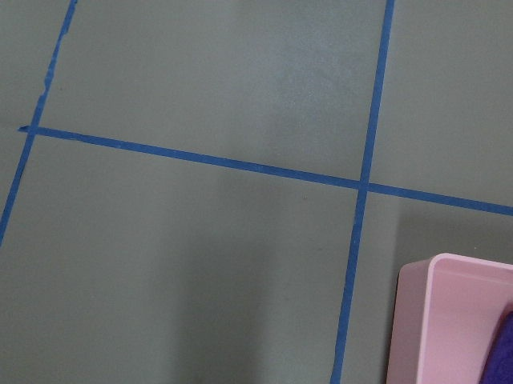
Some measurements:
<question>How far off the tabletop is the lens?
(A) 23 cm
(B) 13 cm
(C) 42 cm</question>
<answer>C</answer>
